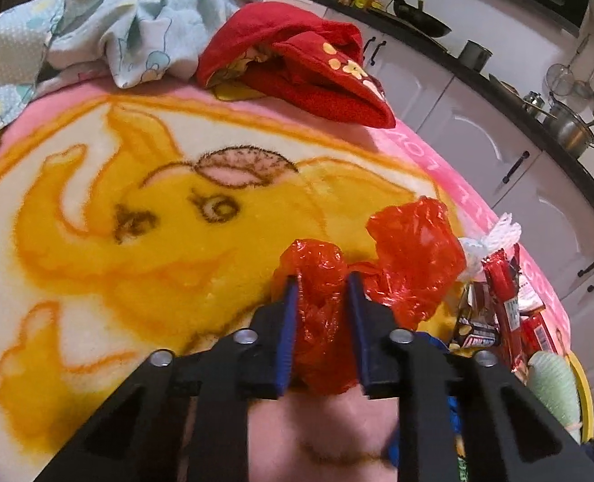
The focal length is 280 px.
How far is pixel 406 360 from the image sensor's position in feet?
0.222

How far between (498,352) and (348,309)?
16.5cm

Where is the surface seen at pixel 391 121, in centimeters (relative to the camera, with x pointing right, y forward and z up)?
(10.1, 26.7, 12.8)

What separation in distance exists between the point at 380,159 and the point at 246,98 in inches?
6.56

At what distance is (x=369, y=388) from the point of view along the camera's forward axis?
63 millimetres

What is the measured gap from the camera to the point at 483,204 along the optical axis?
358 millimetres

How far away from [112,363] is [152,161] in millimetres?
134

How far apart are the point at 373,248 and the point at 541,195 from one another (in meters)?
0.758

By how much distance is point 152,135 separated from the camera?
186mm

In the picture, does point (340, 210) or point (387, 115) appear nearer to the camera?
point (340, 210)

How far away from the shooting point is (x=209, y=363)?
0.223ft

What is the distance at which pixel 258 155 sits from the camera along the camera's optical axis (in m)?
0.217

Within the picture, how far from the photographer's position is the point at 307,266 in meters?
0.117

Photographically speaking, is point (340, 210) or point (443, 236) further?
point (340, 210)

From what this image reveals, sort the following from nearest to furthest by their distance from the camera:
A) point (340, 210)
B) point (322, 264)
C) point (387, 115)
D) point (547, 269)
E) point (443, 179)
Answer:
1. point (322, 264)
2. point (340, 210)
3. point (387, 115)
4. point (443, 179)
5. point (547, 269)

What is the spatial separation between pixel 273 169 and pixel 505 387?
202 mm

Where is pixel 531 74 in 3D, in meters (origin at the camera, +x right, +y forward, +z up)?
(1.088, 0.764, 0.761)

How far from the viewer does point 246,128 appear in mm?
236

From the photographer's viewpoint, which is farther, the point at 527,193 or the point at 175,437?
the point at 527,193

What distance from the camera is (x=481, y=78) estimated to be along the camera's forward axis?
2.024 ft

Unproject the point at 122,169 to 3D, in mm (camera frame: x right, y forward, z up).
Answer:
(-119, 156, 45)

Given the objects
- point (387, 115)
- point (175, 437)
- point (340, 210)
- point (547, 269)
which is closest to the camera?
point (175, 437)

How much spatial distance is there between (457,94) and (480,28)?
2.500 ft
